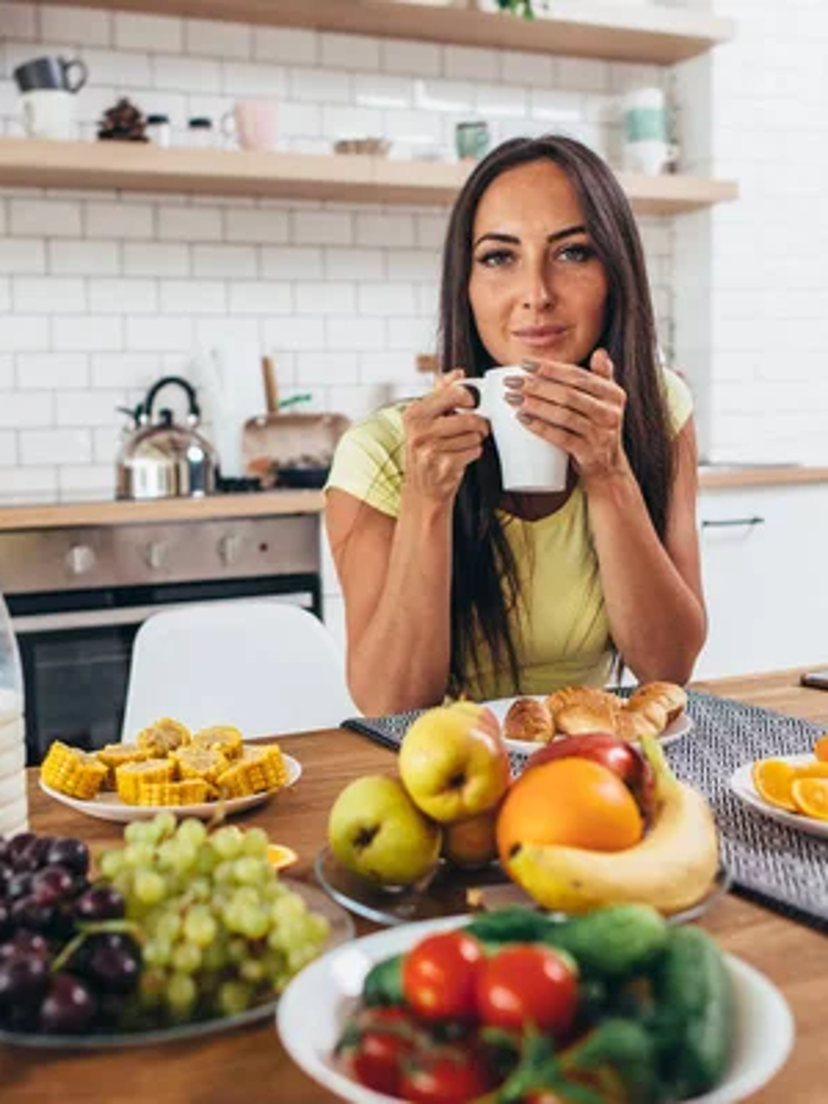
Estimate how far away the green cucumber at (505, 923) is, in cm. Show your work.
Opposite edges: (465, 928), (556, 921)
True size ≈ 4.8 cm
Size in pixels = √((556 - 465)² + (928 - 921)²) = 91 px
Focal length ≈ 1370 px
Distance = focal length · true size / size in pixels = 1370 · 4.8 / 91 = 72.3 cm
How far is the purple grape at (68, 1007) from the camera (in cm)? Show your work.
Opposite edges: (38, 1010), (97, 1010)
True size ≈ 3.2 cm
Size in pixels = 97 - 38 = 59 px
Distance = focal length · true size / size in pixels = 1370 · 3.2 / 59 = 74.3 cm
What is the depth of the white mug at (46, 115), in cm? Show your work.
Opposite edges: (22, 115), (77, 115)
True size ≈ 12.8 cm
Size in pixels = 77 - 22 = 55 px
Distance = focal length · true size / size in pixels = 1370 · 12.8 / 55 = 318.8 cm
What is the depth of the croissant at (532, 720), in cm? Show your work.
Opposite edges: (503, 721), (553, 720)
True size ≈ 5.0 cm
Size in pixels = √((553 - 503)² + (721 - 720)²) = 50 px
Distance = focal length · true size / size in pixels = 1370 · 5.0 / 50 = 137.0 cm
